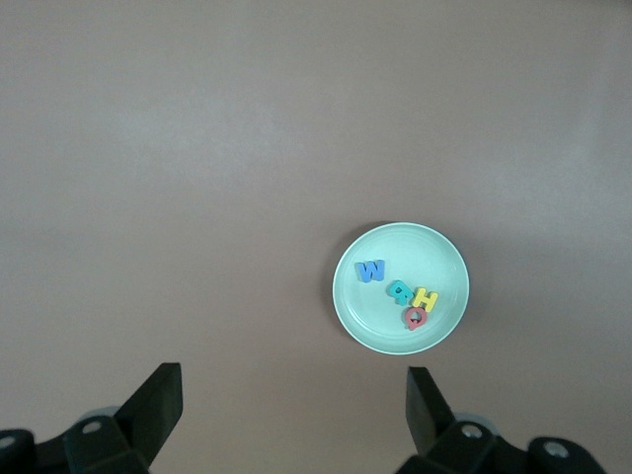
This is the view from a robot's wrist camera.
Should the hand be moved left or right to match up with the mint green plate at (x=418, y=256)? Right, judging by the image.
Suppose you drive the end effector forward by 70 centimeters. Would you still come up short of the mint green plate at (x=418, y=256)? No.
